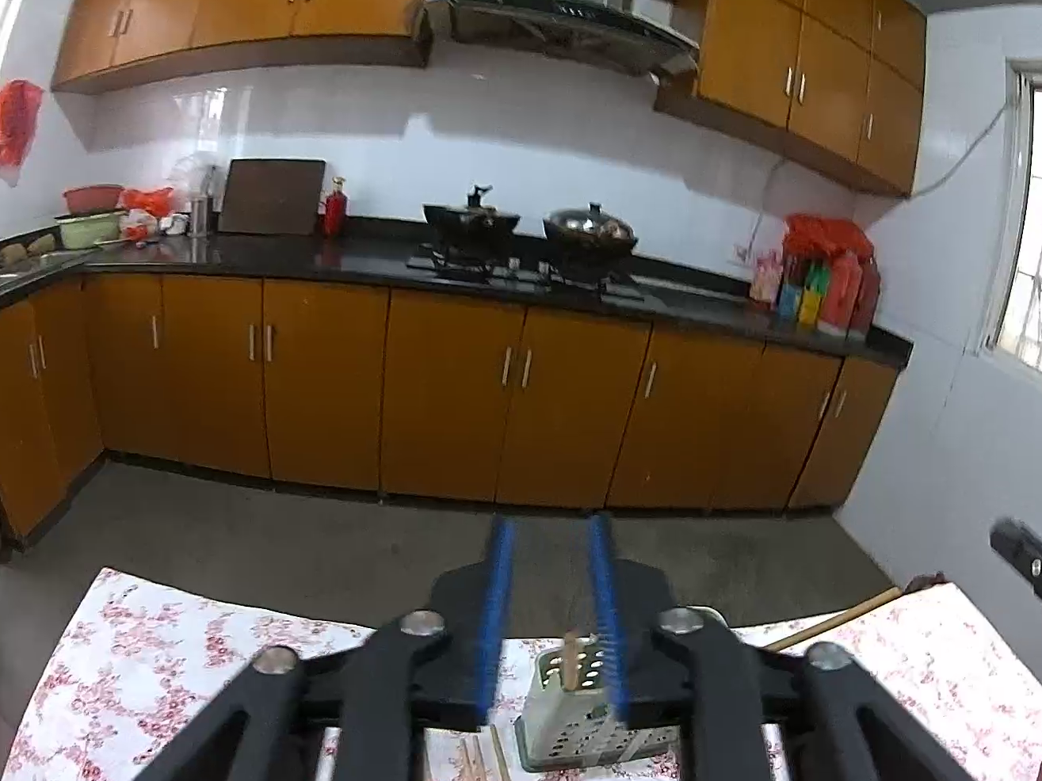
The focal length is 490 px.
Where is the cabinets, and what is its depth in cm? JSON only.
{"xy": [458, 391], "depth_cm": 138.8}
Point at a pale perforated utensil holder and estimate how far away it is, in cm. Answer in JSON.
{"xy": [592, 716], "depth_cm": 26.7}
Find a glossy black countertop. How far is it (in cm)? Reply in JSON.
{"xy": [363, 260], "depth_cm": 132.7}
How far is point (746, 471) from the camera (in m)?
1.69
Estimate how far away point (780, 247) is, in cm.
192.0
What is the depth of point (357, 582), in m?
1.20
